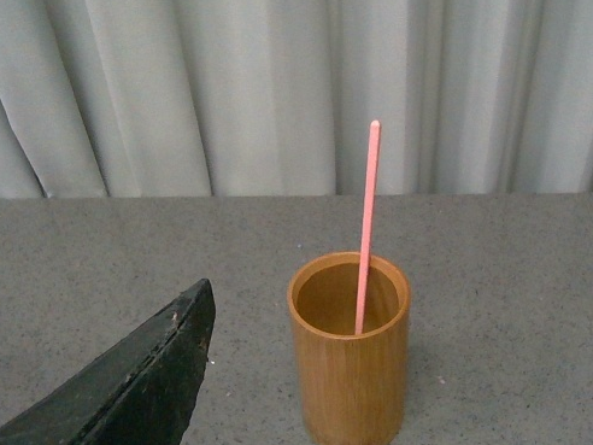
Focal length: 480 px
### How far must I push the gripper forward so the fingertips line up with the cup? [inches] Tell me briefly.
4.8 in.

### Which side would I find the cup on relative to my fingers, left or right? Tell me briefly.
For the cup, it's left.

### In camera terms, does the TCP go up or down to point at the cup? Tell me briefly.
The answer is down.

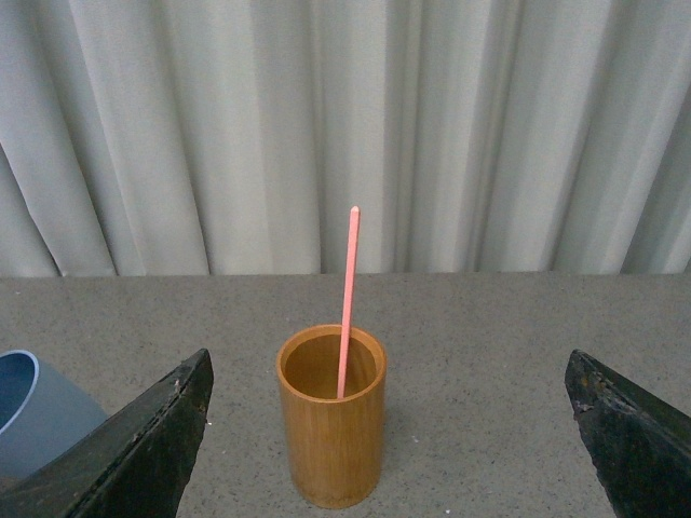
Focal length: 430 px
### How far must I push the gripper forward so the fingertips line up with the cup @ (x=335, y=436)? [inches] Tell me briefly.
4.8 in.

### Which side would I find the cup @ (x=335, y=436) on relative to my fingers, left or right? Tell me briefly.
For the cup @ (x=335, y=436), it's left.

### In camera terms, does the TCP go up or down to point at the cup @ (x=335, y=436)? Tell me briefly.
The answer is down.

